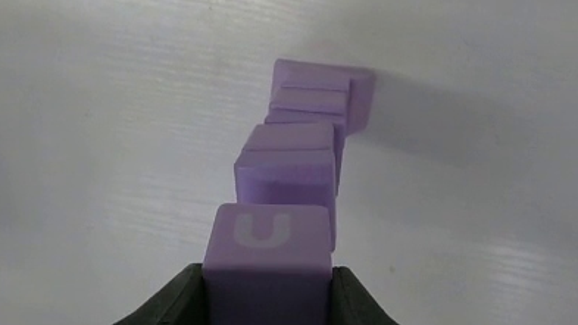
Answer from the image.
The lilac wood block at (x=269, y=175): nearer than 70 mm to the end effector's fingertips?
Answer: Yes
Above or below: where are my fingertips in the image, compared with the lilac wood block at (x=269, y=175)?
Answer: Below
